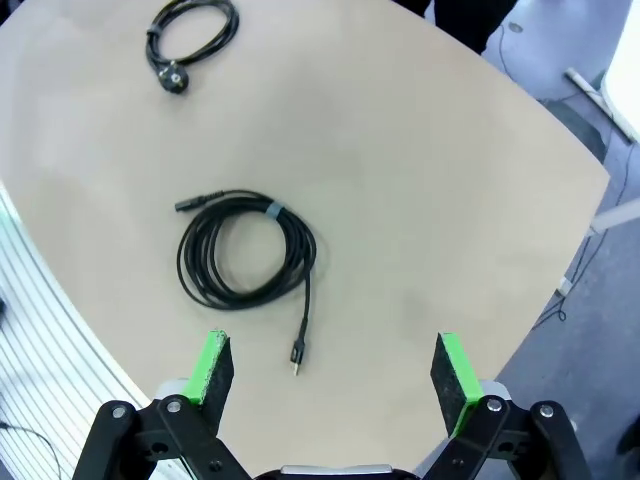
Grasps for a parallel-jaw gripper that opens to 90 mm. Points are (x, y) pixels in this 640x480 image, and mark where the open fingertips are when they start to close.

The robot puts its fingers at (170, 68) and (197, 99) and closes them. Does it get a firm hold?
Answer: Yes

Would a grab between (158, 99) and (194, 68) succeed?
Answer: Yes

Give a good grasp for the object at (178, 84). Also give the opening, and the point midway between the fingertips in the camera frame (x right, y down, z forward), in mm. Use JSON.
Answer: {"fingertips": [[161, 98], [197, 74]], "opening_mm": 55, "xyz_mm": [-181, -206, 410]}

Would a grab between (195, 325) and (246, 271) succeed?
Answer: Yes

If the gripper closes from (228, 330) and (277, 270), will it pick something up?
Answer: No

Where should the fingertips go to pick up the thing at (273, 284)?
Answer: [[260, 270], [276, 314]]

